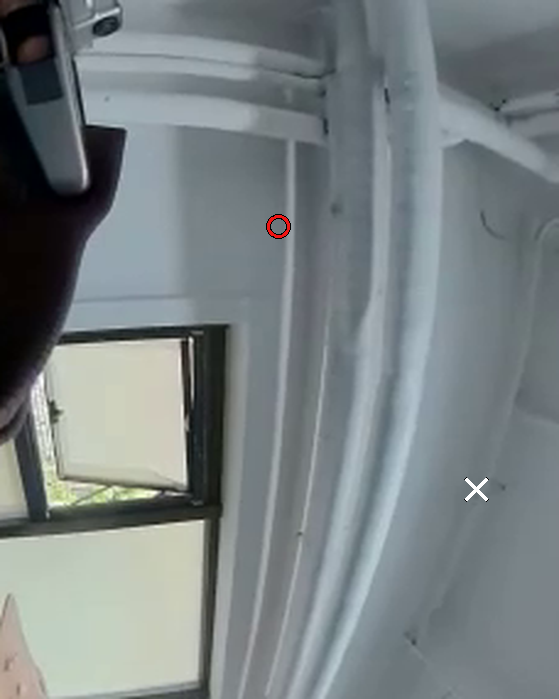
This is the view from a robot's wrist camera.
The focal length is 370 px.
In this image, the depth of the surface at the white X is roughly 198 centimeters.
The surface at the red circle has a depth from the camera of 138 centimeters.
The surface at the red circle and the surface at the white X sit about 173 centimeters from each other.
